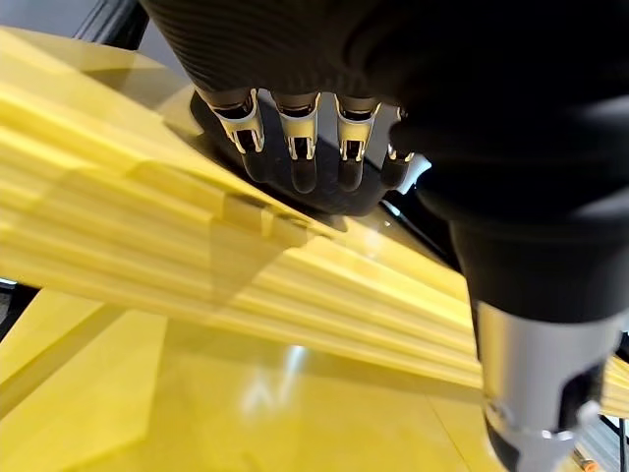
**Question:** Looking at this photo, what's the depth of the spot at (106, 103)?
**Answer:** About 14.8 cm from the camera.

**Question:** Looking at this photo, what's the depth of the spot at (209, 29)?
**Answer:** About 7.0 cm from the camera.

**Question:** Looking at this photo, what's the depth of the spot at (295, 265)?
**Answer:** About 12.7 cm from the camera.

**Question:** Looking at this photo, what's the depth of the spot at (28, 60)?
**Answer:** About 13.7 cm from the camera.

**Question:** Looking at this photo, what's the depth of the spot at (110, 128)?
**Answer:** About 11.1 cm from the camera.

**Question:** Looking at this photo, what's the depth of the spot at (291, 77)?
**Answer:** About 8.0 cm from the camera.

